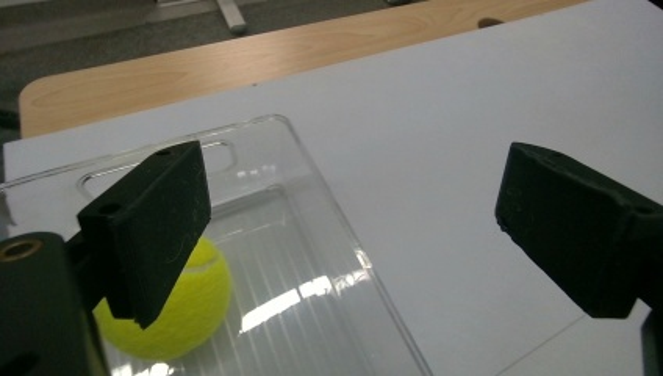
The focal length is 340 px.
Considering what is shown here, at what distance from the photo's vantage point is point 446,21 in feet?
1.501

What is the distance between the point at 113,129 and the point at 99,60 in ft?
4.085

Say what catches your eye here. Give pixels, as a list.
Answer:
- clear tray (329, 235)

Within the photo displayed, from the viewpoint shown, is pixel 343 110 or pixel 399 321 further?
pixel 343 110

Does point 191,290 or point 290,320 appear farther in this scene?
point 290,320

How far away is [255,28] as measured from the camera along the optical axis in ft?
4.738

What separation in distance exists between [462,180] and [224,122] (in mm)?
208

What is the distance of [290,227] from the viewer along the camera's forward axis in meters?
0.247

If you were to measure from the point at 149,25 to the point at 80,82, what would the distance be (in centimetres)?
128.2

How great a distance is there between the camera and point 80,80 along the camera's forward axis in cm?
33.2

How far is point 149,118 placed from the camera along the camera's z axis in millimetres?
288

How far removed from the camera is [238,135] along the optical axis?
204mm

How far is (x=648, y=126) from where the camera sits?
35.6cm

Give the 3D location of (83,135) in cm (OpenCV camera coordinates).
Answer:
(-20.1, -4.3, 27.3)

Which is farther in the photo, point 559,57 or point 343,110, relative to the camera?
point 559,57

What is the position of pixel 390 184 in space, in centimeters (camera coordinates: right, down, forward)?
(4.8, -0.3, 27.6)

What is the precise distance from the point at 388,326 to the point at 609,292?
99 millimetres

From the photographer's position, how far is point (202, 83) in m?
0.348
